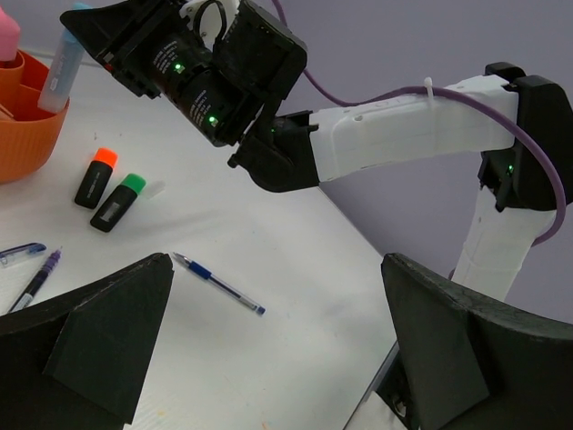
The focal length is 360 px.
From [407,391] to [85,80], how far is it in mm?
704

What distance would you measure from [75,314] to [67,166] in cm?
42.6

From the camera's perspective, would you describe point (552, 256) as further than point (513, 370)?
Yes

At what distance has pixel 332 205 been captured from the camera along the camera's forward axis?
82.1 centimetres

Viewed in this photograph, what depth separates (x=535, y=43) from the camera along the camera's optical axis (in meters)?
0.62

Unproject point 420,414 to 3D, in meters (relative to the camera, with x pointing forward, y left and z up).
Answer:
(0.109, -0.042, -0.062)

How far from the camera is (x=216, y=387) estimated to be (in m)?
0.35

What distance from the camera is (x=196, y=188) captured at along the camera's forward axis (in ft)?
1.85

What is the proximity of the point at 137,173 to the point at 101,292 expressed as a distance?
447 mm

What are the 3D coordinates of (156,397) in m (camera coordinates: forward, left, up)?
(0.314, 0.116, -0.164)

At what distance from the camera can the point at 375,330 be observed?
58.2cm

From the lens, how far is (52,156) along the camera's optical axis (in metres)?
0.44

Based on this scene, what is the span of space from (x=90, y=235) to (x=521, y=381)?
1.376 feet

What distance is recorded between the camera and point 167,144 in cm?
60.4

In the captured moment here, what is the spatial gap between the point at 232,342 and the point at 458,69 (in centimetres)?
66.0

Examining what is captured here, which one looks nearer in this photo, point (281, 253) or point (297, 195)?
point (281, 253)

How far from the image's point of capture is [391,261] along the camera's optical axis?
0.456 ft

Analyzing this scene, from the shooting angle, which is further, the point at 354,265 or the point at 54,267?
the point at 354,265

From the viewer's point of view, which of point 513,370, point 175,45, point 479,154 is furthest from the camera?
point 479,154

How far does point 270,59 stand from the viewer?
0.982ft

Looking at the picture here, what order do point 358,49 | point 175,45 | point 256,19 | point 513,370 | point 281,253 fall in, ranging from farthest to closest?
point 358,49 > point 281,253 > point 175,45 > point 256,19 > point 513,370

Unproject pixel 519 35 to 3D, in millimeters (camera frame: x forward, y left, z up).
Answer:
(634, -419, 324)

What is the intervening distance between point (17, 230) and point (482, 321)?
1.339 feet
